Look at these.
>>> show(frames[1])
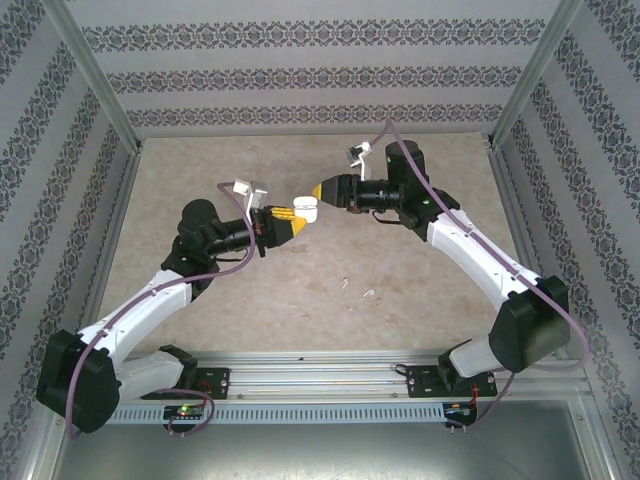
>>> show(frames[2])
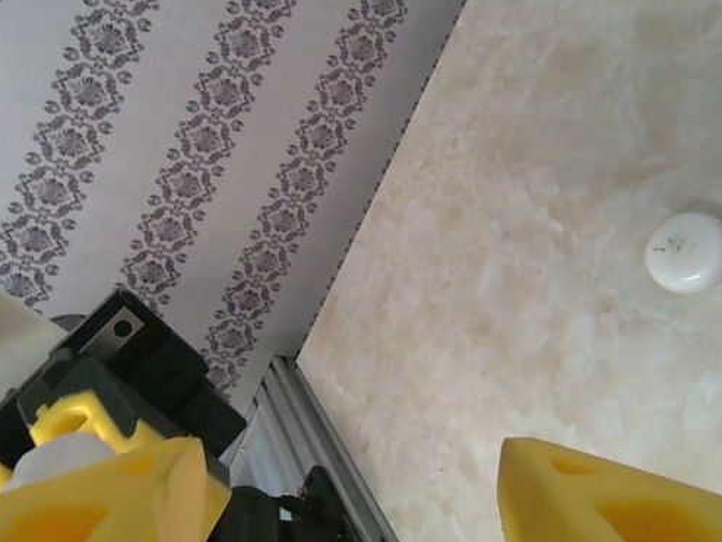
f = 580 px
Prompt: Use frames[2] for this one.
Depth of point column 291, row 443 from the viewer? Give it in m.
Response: 0.709

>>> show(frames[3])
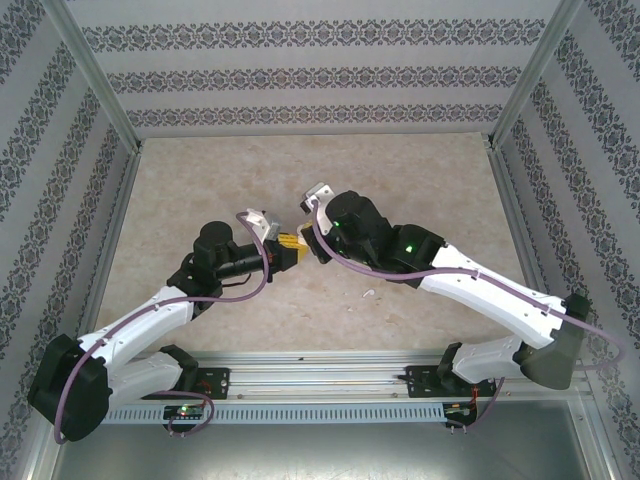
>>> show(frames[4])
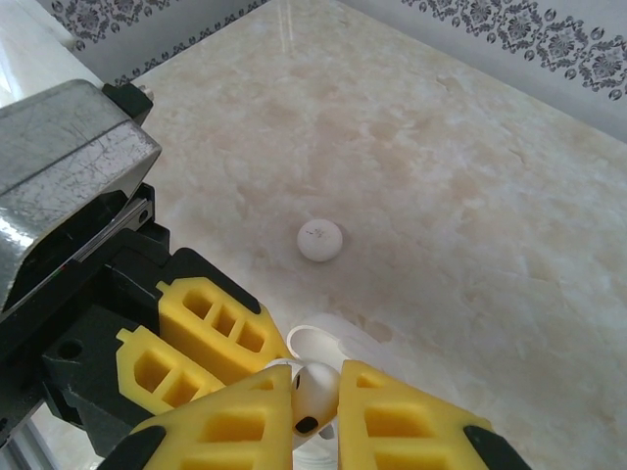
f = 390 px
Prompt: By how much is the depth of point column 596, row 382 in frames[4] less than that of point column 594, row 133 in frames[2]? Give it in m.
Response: 0.091

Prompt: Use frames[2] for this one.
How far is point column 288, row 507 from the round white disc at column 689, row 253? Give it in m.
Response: 0.434

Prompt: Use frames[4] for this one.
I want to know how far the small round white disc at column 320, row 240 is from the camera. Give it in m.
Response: 0.417

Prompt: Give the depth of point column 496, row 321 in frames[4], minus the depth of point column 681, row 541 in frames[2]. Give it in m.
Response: 0.319

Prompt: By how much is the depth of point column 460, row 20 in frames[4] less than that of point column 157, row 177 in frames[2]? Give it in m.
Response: 0.102

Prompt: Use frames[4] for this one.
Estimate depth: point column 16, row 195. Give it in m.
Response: 0.065

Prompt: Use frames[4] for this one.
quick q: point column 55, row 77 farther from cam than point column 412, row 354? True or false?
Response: false

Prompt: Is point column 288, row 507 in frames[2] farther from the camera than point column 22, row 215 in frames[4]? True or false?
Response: true

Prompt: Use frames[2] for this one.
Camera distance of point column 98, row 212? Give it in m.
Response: 0.659

